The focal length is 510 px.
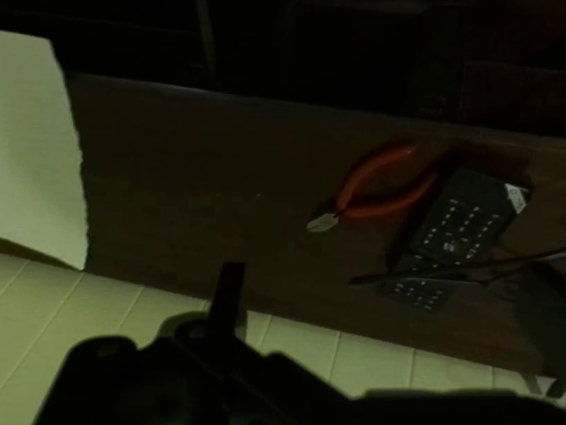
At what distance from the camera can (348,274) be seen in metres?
0.487

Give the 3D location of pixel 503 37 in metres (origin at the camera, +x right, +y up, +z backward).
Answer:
(0.231, 0.183, -0.529)

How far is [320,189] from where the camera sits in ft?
1.379

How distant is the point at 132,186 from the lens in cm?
48.8

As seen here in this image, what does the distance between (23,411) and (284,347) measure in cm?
27.4

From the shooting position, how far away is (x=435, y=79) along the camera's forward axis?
0.419 meters

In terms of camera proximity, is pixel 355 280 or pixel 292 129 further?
pixel 355 280

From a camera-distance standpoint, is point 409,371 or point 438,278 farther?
point 409,371

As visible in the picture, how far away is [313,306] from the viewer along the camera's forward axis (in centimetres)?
54.6

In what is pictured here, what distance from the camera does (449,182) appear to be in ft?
1.159

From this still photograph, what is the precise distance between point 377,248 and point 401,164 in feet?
0.320

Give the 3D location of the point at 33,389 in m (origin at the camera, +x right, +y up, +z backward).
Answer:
(-0.261, -0.185, -0.533)

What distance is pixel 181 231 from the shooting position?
1.698ft

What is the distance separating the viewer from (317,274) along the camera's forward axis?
0.503 m

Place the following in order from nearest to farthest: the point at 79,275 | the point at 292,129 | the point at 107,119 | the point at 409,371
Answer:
the point at 292,129, the point at 107,119, the point at 409,371, the point at 79,275

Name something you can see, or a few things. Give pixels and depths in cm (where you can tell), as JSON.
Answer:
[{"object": "black box", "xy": [463, 213], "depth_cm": 36.7}, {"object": "black cable", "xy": [563, 251]}]

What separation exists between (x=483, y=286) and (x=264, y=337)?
250mm

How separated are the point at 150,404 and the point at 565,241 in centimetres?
37.0
